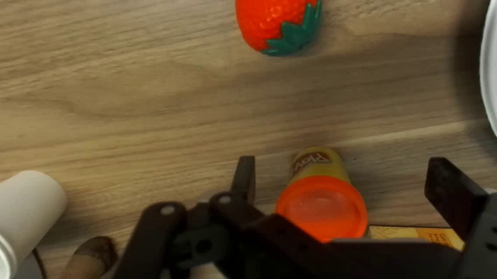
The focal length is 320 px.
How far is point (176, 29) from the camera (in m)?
0.196
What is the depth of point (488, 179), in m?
0.220
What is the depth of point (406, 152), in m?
0.217
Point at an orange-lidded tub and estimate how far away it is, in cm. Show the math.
Location: (321, 204)
Edge pixels: (290, 181), (366, 210)
Size in pixels = sqrt((366 - 290)**2 + (210 - 181)**2) = 81 px
True size ~ 4.3 cm
Depth = focal length * true size / size in pixels = 320 * 4.3 / 81 = 17.0 cm
